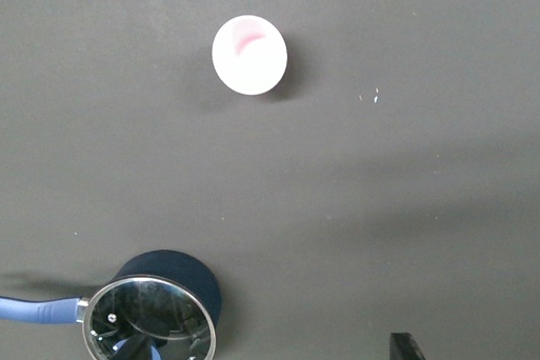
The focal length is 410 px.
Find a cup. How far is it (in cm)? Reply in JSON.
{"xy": [251, 56], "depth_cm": 45.9}
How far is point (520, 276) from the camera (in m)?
0.59
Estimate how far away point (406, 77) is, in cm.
49.4
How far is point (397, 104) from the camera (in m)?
0.51
